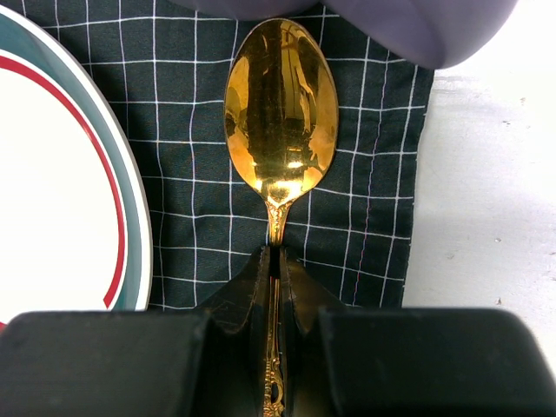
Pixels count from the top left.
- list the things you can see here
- spoon, checked cloth, plate, purplish grey object, gripper jaws, white surface
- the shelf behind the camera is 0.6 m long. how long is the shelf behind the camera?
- the shelf is 0.6 m long.
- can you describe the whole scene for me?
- a shiny gold spoon rests on a dark cloth with thin white grid lines, on a scuffed white surface. a white plate with a red ring and a blue-grey rim is on the left, and part of a smooth purplish grey object shows at the top. the black jaws of a gripper are at the bottom, around the spoon's handle.
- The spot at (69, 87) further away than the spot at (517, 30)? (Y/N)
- Y
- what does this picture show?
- a gold spoon lies on a dark checked cloth between a plate with a red ring and a purplish grey object, with black gripper jaws at the bottom.
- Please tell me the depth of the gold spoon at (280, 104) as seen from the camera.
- 11.6 cm
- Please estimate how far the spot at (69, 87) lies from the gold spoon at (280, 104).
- 9.5 cm
